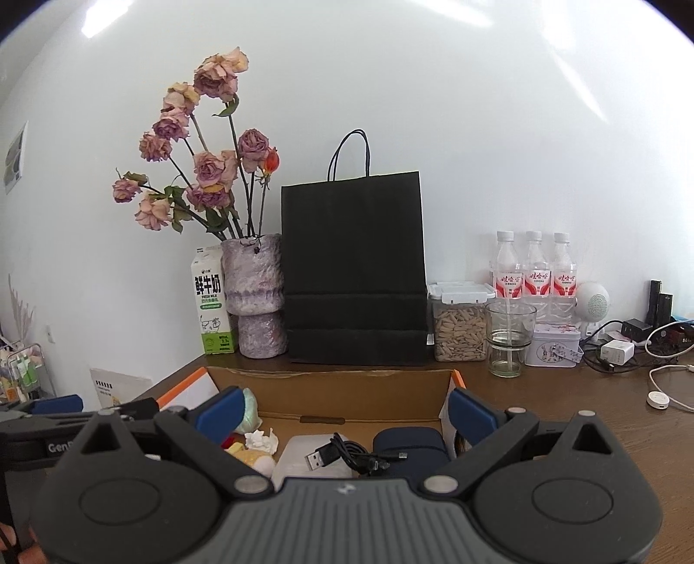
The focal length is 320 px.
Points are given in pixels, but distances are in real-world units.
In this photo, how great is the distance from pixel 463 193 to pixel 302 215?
308 millimetres

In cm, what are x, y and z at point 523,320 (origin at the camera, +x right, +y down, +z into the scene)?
(27.3, 1.1, 45.0)

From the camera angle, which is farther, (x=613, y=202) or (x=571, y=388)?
(x=613, y=202)

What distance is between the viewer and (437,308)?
1.720ft

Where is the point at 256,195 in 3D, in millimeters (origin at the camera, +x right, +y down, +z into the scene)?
(-184, -239, 605)

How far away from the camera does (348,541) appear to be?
4.1cm

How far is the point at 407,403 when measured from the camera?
372 millimetres

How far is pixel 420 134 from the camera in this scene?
552 millimetres

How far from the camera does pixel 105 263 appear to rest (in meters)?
0.826

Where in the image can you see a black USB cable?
[347,455]

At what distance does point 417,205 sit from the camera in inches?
18.88

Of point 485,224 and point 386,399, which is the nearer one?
point 386,399

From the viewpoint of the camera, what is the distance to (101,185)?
762mm

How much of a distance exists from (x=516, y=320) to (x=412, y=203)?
0.818ft

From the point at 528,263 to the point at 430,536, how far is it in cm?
60.2

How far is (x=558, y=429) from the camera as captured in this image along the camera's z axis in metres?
0.074

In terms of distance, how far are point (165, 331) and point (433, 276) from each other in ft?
2.391
